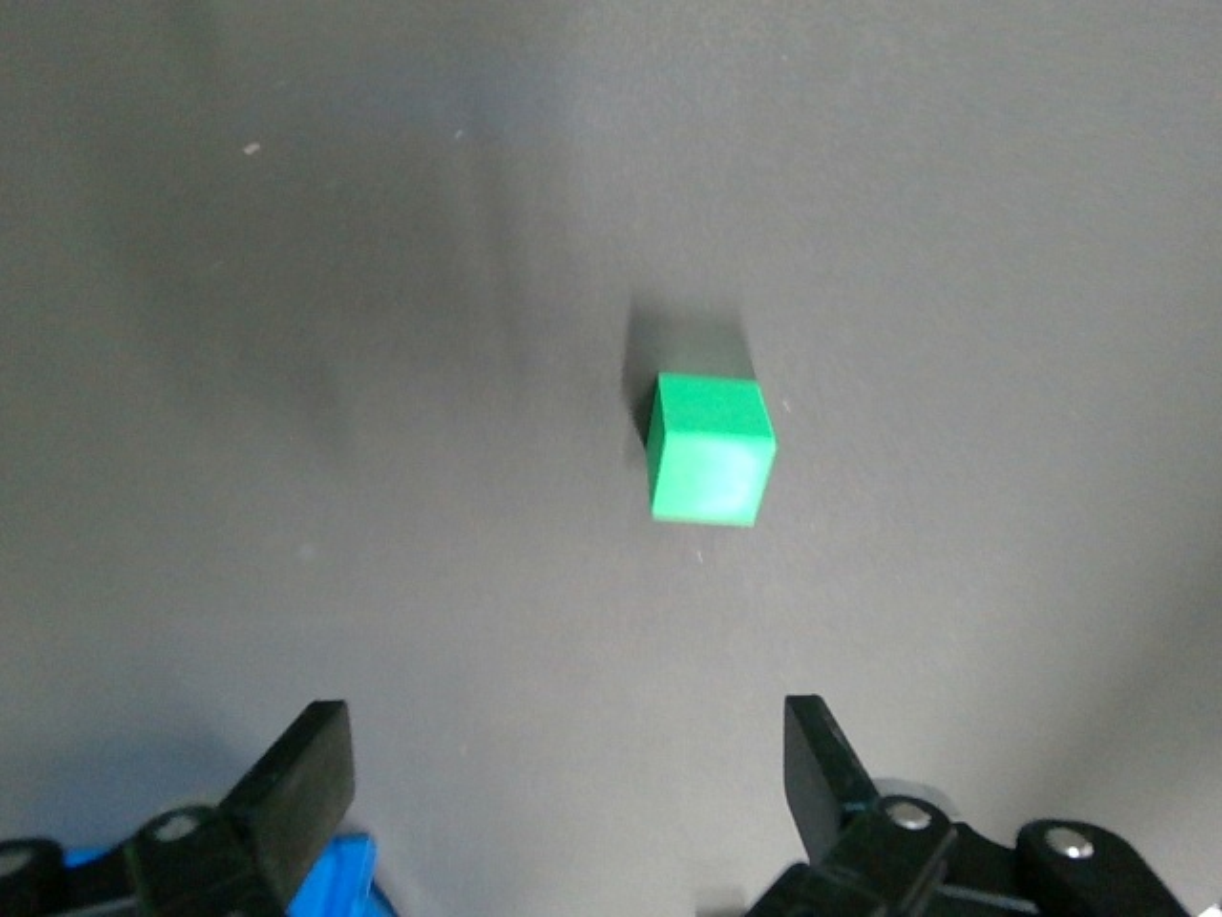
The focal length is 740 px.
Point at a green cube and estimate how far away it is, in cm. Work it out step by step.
Pixel: (711, 447)
Opposite edges: (706, 521), (717, 377)
Apparent size = √((717 - 706)² + (521 - 377)²) = 144 px
Actual size ≈ 4.9 cm
Depth = focal length × actual size / apparent size = 740 × 4.9 / 144 = 25.2 cm
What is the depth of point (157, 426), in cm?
25.9
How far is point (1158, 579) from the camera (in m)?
0.325
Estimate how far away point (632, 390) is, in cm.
25.6
